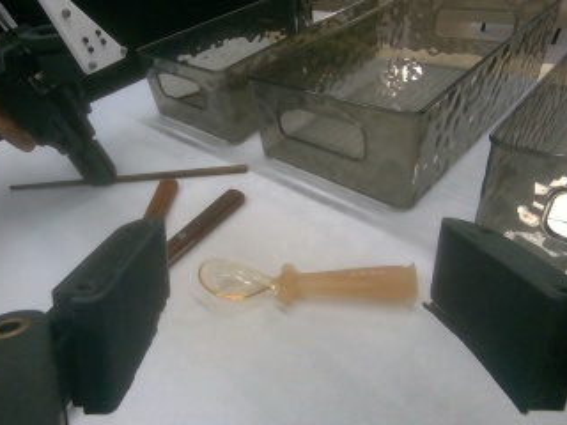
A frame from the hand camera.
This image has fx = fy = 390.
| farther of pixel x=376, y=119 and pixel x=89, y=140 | Pixel x=89, y=140 |
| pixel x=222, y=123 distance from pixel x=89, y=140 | 12.4 cm |
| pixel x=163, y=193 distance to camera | 32.1 cm |
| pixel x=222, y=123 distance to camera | 37.8 cm |
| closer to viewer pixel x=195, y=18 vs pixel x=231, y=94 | Pixel x=231, y=94 |
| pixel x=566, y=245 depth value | 20.4 cm |
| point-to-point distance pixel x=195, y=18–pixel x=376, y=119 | 100.6 cm |
